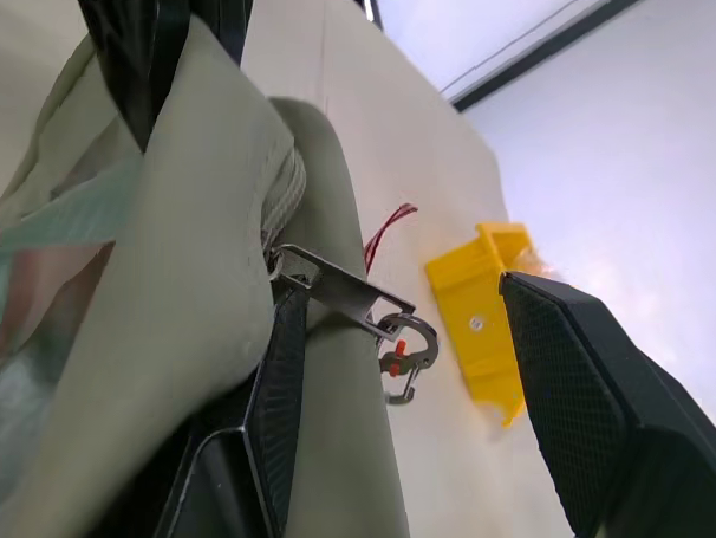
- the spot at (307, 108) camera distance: 13.2 centimetres
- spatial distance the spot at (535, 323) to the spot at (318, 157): 7.1 centimetres
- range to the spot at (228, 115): 8.6 centimetres
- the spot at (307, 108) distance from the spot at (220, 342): 8.9 centimetres
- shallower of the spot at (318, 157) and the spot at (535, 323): The spot at (535, 323)
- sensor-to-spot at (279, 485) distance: 6.9 centimetres
